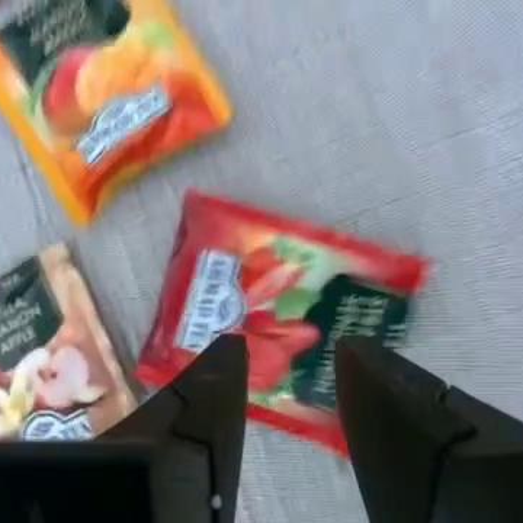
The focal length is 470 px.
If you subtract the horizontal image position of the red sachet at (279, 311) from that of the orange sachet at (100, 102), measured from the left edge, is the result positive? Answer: no
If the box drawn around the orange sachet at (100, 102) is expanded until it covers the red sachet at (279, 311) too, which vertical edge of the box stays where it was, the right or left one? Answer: left
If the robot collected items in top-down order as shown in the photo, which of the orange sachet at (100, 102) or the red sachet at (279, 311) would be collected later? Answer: the red sachet
